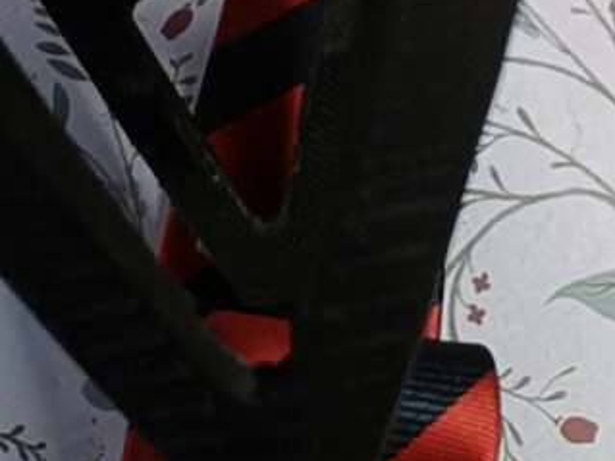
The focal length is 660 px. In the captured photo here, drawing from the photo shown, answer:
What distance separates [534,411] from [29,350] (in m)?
0.106

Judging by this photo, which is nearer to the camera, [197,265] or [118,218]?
[118,218]

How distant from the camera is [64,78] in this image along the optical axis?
0.493 ft

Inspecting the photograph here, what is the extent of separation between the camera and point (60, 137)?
0.147ft

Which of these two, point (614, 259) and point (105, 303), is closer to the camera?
point (105, 303)

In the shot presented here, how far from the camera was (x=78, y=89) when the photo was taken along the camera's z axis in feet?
0.488

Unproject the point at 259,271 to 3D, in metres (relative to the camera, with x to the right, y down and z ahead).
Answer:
(-0.008, 0.007, 0.112)

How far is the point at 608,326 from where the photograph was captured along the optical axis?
0.128 meters

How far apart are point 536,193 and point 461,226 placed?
0.019 meters

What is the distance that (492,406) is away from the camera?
7.4 cm

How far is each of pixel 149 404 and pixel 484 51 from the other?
0.123 ft

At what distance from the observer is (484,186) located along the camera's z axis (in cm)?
13.7

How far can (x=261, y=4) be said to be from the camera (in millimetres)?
145

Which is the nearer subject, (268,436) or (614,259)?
(268,436)

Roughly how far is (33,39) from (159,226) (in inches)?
2.52

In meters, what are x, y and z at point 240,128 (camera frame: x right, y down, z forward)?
(-0.014, -0.021, 0.133)

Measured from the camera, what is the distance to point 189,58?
14.9cm

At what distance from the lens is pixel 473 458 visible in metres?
0.071

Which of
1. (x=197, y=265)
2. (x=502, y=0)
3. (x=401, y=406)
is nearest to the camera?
(x=502, y=0)

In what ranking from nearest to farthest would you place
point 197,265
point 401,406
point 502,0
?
point 502,0 < point 401,406 < point 197,265

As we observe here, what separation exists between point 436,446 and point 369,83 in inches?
1.80

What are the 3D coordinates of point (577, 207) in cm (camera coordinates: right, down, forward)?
(5.9, -0.5, 13.5)
